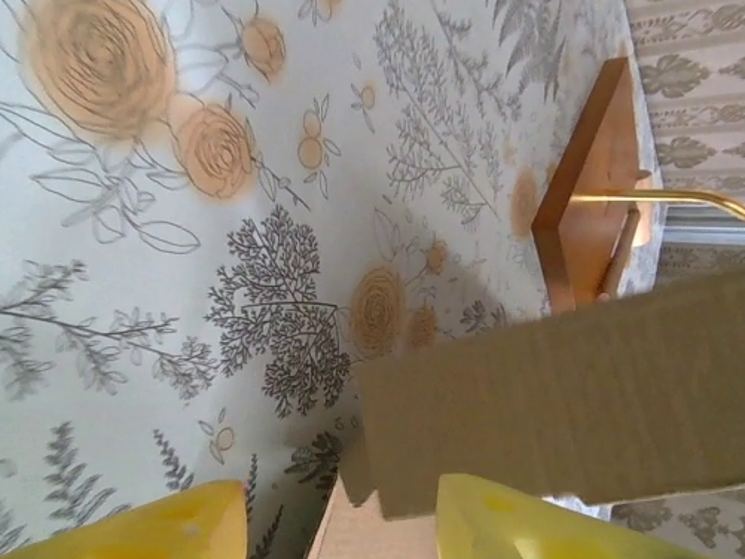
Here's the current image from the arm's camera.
**Question:** Tell me the gap between the fingertips and the small wooden stand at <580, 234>. Use inches.
**Answer:** 14.8 inches

**Question:** Tell me whether the cardboard at <662, 393> is left or right of the end effector.
**Answer:** right

